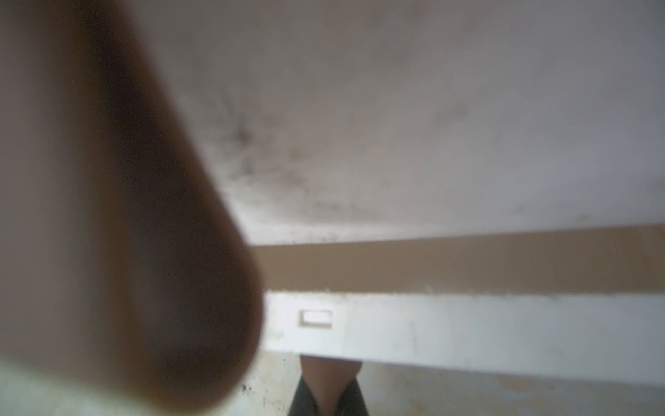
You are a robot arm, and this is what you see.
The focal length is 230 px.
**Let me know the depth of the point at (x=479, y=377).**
Roughly 3.9 inches.

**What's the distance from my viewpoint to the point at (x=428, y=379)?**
The point at (x=428, y=379) sits about 4.1 inches away.

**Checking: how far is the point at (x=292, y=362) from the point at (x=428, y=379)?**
That's roughly 2.7 inches.

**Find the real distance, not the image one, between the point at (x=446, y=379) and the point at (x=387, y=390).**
About 1.1 inches.

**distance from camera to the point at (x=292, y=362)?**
Around 4.9 inches.

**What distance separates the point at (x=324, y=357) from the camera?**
It's roughly 2.9 inches from the lens.

